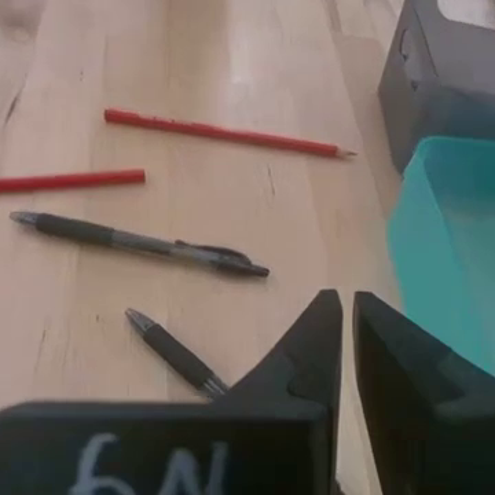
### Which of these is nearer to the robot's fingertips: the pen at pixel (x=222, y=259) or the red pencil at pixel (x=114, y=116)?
The pen.

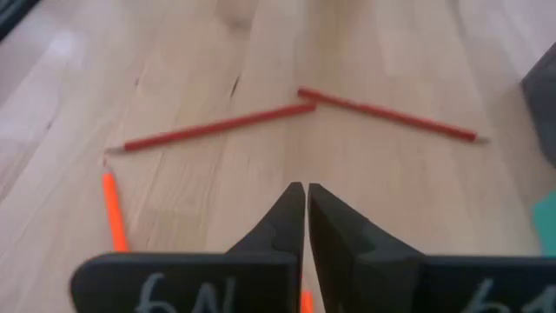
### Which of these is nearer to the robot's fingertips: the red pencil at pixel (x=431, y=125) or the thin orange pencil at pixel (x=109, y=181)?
The thin orange pencil.

